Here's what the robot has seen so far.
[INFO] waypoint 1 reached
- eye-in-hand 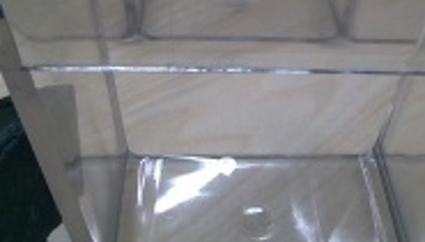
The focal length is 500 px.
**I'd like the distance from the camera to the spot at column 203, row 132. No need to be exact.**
17 cm

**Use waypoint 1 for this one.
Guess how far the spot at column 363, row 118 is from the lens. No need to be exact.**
17 cm

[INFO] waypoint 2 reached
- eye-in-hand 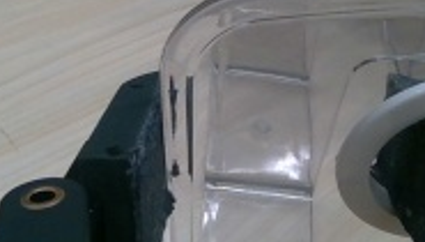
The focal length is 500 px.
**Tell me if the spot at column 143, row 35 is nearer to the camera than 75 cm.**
Yes

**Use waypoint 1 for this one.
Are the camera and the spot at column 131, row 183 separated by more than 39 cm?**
No

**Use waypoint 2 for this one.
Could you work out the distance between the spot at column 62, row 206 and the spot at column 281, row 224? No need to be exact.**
15 cm

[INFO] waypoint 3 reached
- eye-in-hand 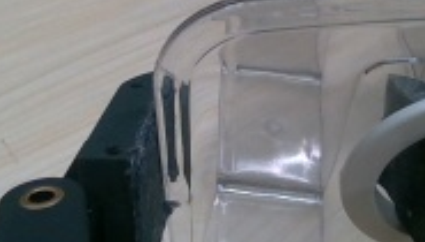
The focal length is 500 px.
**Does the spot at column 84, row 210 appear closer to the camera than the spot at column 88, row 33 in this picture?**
Yes

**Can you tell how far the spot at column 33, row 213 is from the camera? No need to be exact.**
7 cm

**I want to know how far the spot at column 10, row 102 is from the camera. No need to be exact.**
27 cm

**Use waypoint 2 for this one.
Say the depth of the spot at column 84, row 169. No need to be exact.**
7 cm

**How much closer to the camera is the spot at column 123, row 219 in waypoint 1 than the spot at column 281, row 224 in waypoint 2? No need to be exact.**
6 cm

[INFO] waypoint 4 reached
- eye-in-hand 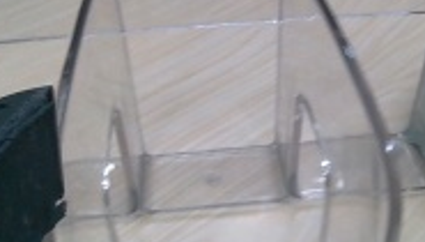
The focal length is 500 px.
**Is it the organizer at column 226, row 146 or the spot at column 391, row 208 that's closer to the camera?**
The spot at column 391, row 208

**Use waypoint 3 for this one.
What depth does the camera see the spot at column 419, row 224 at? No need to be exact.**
9 cm

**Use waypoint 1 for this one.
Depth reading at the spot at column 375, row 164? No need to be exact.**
16 cm

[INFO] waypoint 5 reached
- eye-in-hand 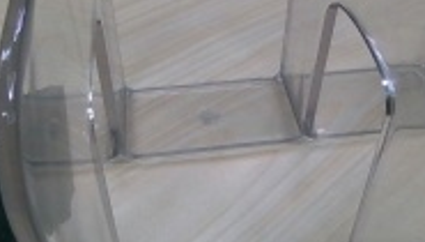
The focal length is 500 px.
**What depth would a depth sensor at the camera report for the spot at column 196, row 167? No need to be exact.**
21 cm

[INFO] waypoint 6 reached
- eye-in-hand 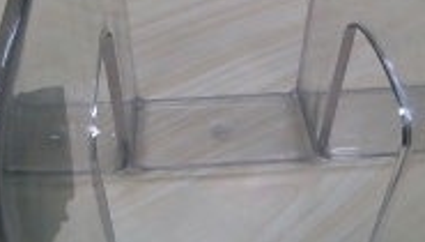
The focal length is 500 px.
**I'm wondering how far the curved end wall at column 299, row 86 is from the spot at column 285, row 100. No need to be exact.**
1 cm

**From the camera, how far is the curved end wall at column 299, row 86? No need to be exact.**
25 cm

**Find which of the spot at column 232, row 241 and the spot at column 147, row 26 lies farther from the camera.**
The spot at column 147, row 26

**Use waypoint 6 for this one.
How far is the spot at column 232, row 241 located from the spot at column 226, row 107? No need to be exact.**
7 cm

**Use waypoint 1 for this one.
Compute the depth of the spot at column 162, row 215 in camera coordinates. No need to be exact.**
15 cm

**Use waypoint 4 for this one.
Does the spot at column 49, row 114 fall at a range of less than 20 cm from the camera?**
Yes

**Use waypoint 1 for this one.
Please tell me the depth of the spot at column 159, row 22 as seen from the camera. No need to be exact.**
21 cm

